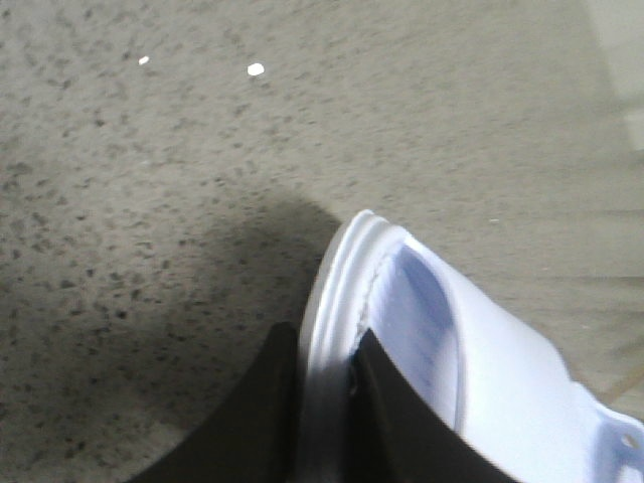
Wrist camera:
Prompt: From where this photo was taken, how far away is the spot at pixel [406, 330]? Roughly is fine. Don't use digits.
Response: fifteen centimetres

Prompt: Does the spot at pixel [546, 317] appear deeper in the image than the spot at pixel [106, 125]? (yes/no)
Response: yes

Prompt: Is the spot at pixel [191, 335] in front of the spot at pixel [611, 358], as seen from the camera? (yes/no)
Response: yes

Prompt: Which of the two, the spot at pixel [127, 114] or the spot at pixel [365, 21], is further from the camera?
Response: the spot at pixel [365, 21]

Prompt: Based on this photo, what's the distance between the spot at pixel [127, 114] and the spot at pixel [191, 335]? Roughly is fine. Don't use digits.
Response: seven centimetres

